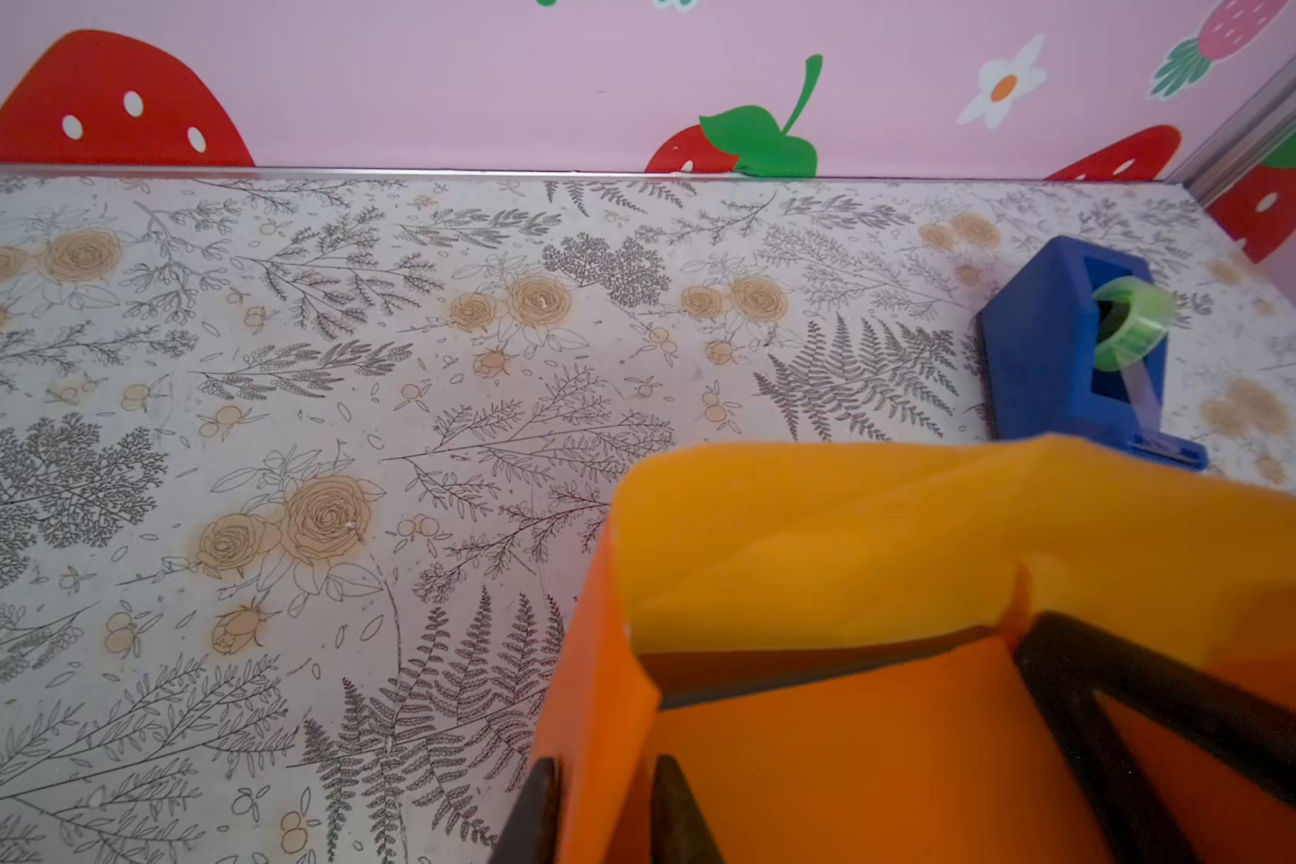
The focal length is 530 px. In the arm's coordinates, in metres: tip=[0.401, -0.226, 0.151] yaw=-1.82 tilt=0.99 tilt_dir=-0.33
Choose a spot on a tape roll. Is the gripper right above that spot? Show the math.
Tape roll: at (1136, 304)
Spot straight below the gripper: (604, 788)
Error right in the image: about 0.294 m
Error up in the image: about 0.212 m
Image right, in the arm's axes = (cos(yaw), sin(yaw)) = (cos(-1.82), sin(-1.82)) = (-0.247, -0.969)
Image up, in the arm's axes = (-sin(yaw), cos(yaw)) = (0.969, -0.247)
Move = error right * image right + error up * image up = 0.294 * (-0.247, -0.969) + 0.212 * (0.969, -0.247) = (0.133, -0.337) m
Target = tip + move = (0.401, -0.226) + (0.133, -0.337) = (0.534, -0.563) m
Length of the move = sqrt(0.133^2 + (-0.337)^2) = 0.362 m
Lined up (within 0.02 m)? 0.362 >= 0.02, so no
